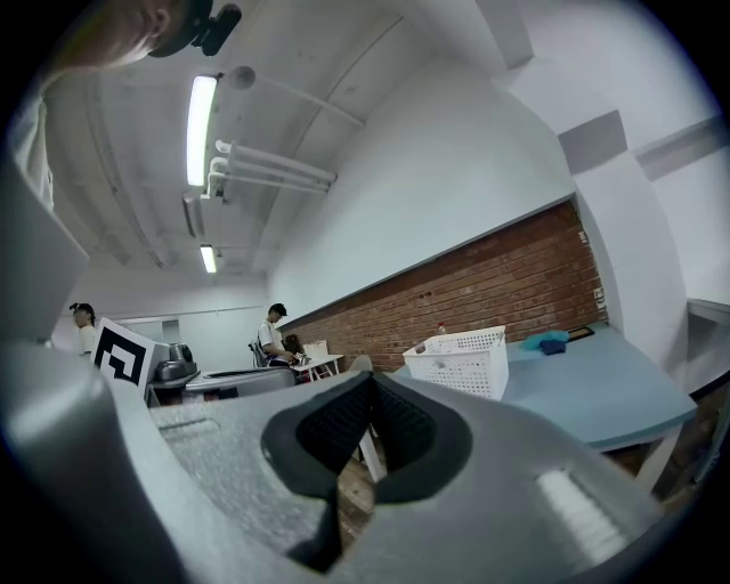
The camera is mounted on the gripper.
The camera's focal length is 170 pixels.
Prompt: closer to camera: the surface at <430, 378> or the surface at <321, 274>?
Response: The surface at <430, 378>

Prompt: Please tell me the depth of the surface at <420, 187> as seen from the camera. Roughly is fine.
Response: 110cm

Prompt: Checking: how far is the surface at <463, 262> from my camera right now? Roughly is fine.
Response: 106cm

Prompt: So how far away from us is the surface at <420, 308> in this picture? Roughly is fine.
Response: 132cm

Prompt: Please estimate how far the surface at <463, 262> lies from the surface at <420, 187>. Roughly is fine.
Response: 61cm

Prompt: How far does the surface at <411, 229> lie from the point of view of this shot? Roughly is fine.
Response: 119cm

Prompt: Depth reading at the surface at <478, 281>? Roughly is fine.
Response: 99cm

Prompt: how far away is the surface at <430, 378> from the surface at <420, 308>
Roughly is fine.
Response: 79cm

